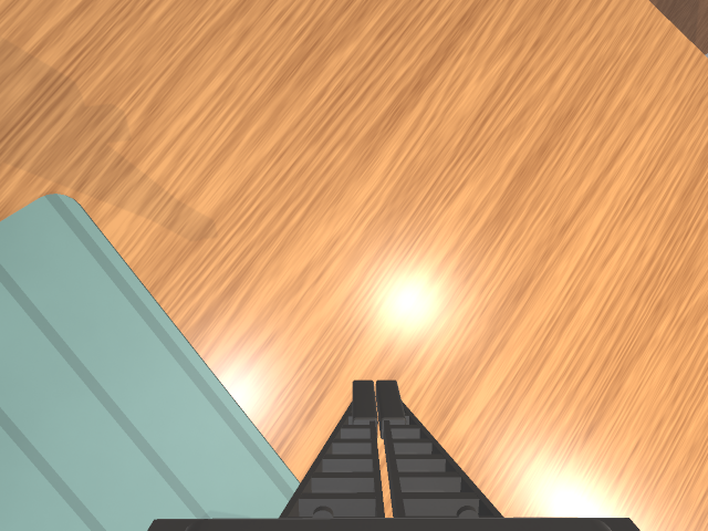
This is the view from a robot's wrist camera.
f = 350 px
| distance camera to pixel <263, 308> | 23.5 centimeters |
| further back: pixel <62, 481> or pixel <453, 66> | pixel <453, 66> |
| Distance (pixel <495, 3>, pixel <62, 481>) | 44.5 centimeters |
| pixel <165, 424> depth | 22.1 centimeters |
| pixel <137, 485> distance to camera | 21.8 centimeters |
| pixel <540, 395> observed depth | 26.8 centimeters |
